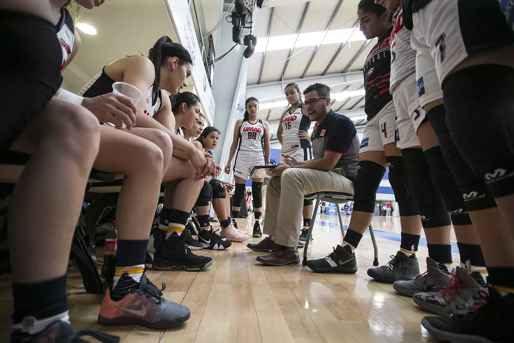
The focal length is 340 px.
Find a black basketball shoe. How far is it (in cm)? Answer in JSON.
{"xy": [178, 255], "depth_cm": 155.8}
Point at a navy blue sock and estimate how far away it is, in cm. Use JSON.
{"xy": [39, 299], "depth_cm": 59.9}
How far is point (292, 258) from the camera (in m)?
1.787
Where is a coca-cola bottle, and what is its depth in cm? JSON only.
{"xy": [109, 248], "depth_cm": 118.7}
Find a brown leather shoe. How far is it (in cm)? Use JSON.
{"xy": [280, 257], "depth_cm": 176.3}
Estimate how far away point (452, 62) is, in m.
0.790
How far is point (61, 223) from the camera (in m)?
0.628
